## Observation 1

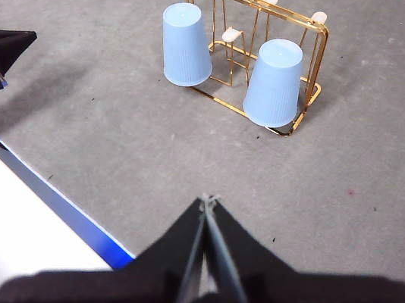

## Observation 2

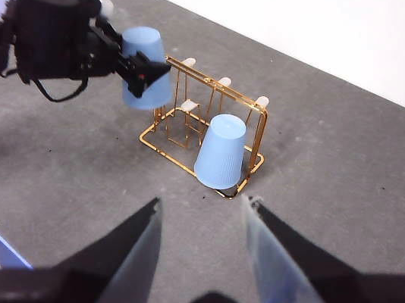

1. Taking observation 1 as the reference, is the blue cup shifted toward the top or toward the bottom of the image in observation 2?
Toward the bottom
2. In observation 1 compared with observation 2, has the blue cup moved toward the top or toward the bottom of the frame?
Toward the top
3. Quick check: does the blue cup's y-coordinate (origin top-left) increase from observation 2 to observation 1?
No
